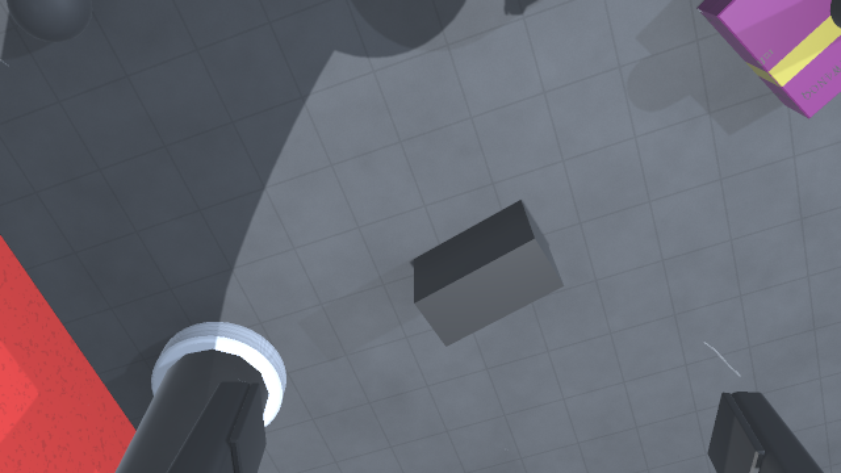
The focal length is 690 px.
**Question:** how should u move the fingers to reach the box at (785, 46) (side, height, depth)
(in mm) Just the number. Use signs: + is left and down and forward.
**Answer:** [-175, -15, 283]

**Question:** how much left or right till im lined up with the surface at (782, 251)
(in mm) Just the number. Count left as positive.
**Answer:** -219

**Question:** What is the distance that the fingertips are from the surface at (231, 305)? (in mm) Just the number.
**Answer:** 375

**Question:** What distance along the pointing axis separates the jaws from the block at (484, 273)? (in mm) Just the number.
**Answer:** 254

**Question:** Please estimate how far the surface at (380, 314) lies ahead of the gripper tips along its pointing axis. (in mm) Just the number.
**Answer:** 308

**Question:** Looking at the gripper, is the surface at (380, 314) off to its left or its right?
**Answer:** left

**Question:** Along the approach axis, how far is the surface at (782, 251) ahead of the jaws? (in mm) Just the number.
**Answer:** 317

